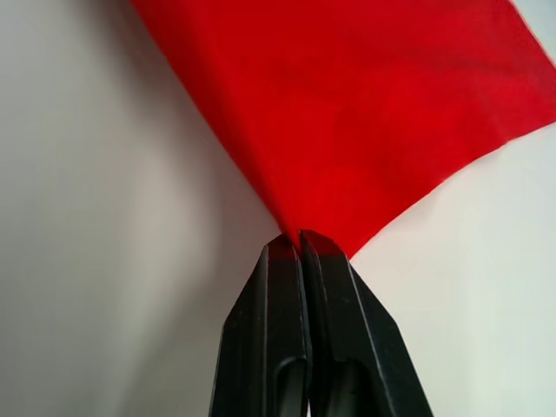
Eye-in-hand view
Question: What depth would a depth sensor at the camera report for point column 144, row 318?
Answer: Approx. 8.4 cm

Question: Point column 145, row 328 or point column 359, row 195, which one's closer?
Answer: Point column 145, row 328

Question: Estimate the extra distance from the camera to point column 312, row 234 compared with point column 328, row 294.
Answer: Approx. 2.0 cm

Question: Is point column 453, row 161 further away from the camera than point column 138, row 318? Answer yes or no.
Answer: Yes

